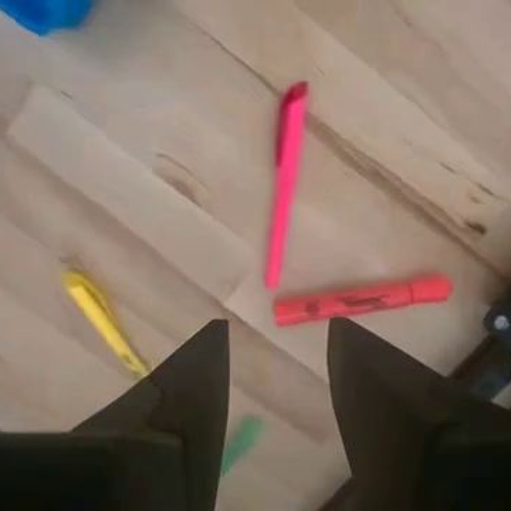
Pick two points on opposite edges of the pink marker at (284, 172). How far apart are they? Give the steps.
Actual span ≈ 13.8 cm
Endpoints: (270, 289), (296, 84)
Apparent span = √((296 − 270)² + (289 − 84)²) = 207 px
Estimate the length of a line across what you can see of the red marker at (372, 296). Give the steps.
Actual span ≈ 12.2 cm
Endpoints: (274, 313), (452, 284)
Apparent span = √((452 − 274)² + (313 − 284)²) = 180 px
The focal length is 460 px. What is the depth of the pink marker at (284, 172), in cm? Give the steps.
Depth = focal length × actual span ÷ apparent span = 460 × 13.8 ÷ 207 = 30.7 cm
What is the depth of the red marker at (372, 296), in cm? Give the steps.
Depth = focal length × actual span ÷ apparent span = 460 × 12.2 ÷ 180 = 31.2 cm
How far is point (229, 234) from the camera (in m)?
0.322
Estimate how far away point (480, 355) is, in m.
0.329
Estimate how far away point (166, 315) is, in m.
0.337
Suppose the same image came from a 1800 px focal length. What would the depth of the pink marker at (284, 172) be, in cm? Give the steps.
Depth = focal length × actual span ÷ apparent span = 1800 × 13.8 ÷ 207 = 120.0 cm
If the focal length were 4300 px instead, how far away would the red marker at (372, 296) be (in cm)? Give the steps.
Depth = focal length × actual span ÷ apparent span = 4300 × 12.2 ÷ 180 = 291.4 cm
